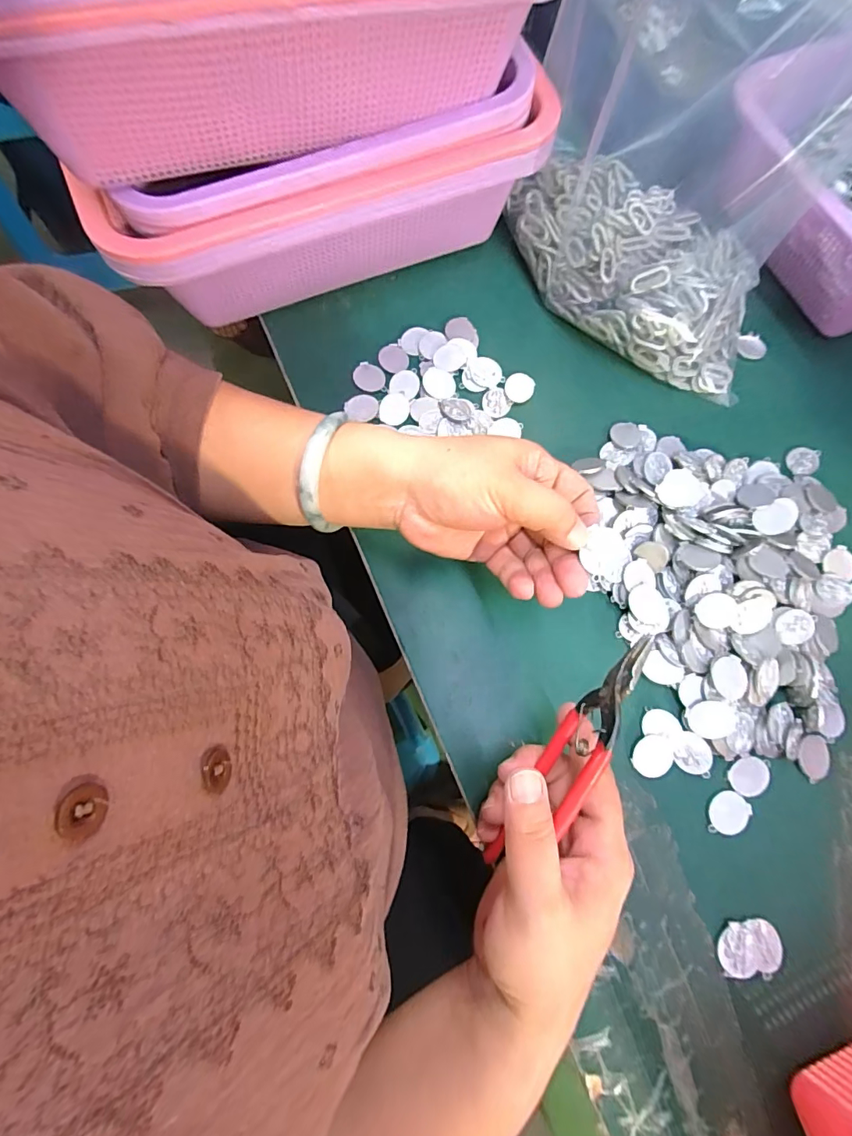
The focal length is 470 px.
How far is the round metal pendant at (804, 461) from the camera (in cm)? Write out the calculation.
Endpoints: (784, 461), (820, 461)
Physical size ≈ 2.6 cm
Size in the image = 820 − 784 = 36 px
Distance = focal length × physical size ÷ size in the image = 470 × 2.6 ÷ 36 = 33.9 cm
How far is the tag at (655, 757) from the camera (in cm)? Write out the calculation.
Endpoints: (652, 735), (652, 779)
Physical size ≈ 2.7 cm
Size in the image = 779 − 735 = 44 px
Distance = focal length × physical size ÷ size in the image = 470 × 2.7 ÷ 44 = 28.8 cm
